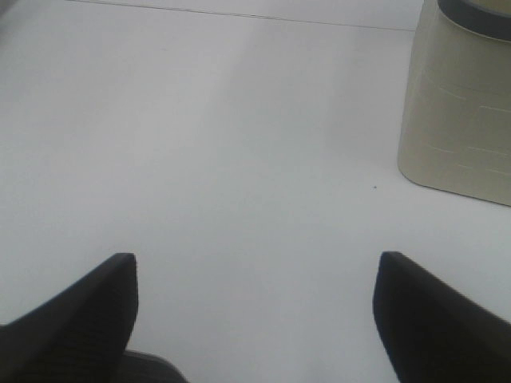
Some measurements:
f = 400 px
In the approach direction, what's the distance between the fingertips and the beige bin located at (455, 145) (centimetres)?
approx. 28.1 centimetres

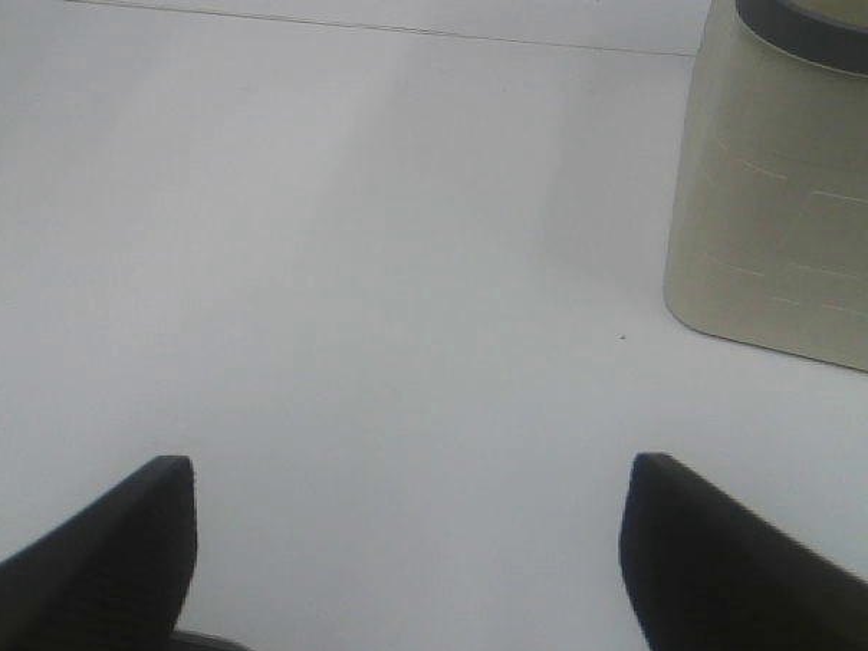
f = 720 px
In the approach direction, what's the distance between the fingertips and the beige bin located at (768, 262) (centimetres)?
approx. 28.1 centimetres

